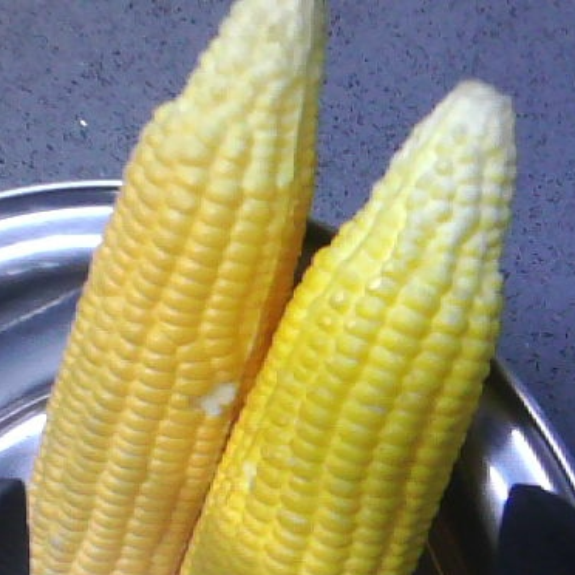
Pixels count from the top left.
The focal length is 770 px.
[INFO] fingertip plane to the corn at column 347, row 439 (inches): 0.6
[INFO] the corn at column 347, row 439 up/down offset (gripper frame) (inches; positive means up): +0.4
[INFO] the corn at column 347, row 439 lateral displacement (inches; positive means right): +0.5
